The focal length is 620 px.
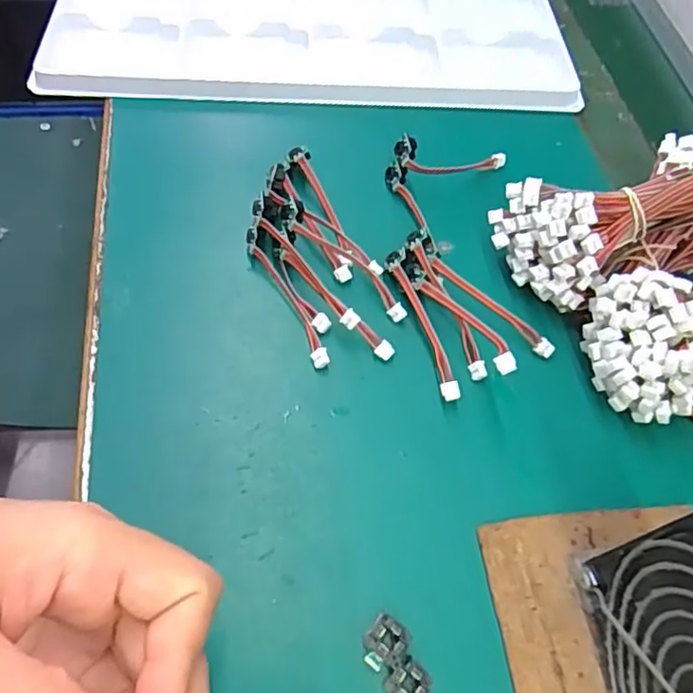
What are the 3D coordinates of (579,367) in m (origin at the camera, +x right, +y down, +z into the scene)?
(0.115, 0.009, 0.317)

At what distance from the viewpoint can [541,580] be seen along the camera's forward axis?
10.53 inches

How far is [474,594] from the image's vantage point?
0.261 metres

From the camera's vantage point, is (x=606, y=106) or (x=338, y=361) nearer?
(x=338, y=361)

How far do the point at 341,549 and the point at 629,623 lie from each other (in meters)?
0.107

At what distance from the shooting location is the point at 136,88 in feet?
1.231

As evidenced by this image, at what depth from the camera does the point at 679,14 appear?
1.530 feet

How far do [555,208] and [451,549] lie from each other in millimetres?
164

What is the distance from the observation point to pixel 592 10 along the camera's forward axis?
48.5 centimetres

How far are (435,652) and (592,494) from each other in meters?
0.098

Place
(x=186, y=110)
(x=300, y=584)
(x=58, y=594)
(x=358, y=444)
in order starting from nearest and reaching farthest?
1. (x=58, y=594)
2. (x=300, y=584)
3. (x=358, y=444)
4. (x=186, y=110)

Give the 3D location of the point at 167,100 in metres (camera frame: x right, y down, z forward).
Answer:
(-0.117, -0.161, 0.384)

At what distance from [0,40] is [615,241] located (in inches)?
35.80

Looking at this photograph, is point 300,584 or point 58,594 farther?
point 300,584

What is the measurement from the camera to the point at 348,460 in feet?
0.930

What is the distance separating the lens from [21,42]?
0.831 meters

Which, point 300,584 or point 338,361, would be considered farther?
point 338,361

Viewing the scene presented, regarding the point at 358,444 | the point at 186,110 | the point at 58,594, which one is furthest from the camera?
the point at 186,110

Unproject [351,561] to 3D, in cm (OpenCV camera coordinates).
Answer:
(0.1, 8.7, 26.2)

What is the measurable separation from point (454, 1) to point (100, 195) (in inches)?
12.33

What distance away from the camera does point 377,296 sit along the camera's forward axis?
324mm

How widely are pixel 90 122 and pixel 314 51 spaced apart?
1.383ft

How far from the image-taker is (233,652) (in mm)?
246
